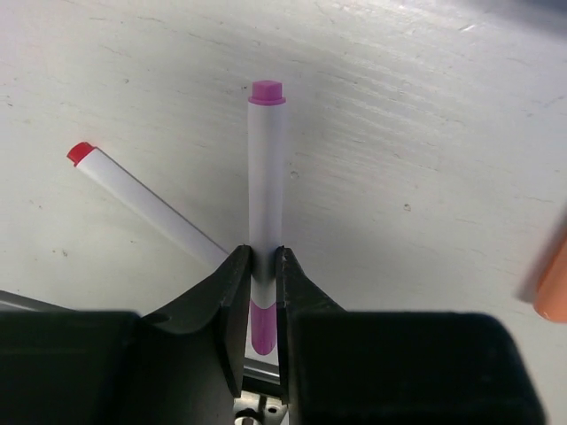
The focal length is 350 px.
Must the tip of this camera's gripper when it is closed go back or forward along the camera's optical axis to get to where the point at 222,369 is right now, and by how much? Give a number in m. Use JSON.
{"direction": "back", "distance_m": 0.074}

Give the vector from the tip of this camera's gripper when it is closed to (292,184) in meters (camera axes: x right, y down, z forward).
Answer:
(0.013, -0.031, 0.012)

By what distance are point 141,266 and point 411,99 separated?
16.2cm

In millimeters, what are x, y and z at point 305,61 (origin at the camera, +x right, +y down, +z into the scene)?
(11, -60, 134)

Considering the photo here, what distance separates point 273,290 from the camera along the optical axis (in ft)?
0.507

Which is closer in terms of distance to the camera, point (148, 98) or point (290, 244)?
point (148, 98)

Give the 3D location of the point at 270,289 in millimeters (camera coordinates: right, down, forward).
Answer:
(-3, 33, 154)

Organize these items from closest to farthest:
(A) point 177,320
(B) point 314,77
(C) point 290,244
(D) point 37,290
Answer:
(A) point 177,320, (B) point 314,77, (C) point 290,244, (D) point 37,290

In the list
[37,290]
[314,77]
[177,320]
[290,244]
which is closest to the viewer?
[177,320]

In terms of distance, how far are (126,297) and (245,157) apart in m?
0.121

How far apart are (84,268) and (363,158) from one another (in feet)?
0.554

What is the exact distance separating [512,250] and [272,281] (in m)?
0.117

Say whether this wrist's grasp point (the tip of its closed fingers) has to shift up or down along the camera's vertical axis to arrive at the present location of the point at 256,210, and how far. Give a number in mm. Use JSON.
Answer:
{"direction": "up", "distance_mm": 19}

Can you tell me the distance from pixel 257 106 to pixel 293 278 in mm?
60

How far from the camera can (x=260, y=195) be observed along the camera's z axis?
0.136 metres

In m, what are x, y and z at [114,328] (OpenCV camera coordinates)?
(-0.016, 0.011, 0.034)

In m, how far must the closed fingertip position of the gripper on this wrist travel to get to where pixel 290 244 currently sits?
0.031

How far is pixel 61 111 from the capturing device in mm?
155

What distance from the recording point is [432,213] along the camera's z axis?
161mm

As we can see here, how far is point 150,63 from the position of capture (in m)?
0.141

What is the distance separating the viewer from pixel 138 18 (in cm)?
13.3

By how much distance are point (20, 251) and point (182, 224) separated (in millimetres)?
105

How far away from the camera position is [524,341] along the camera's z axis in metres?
0.193

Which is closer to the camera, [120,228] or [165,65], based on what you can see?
[165,65]

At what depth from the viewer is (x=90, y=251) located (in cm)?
19.6

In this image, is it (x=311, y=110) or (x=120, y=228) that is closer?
(x=311, y=110)

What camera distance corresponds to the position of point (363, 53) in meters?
0.131
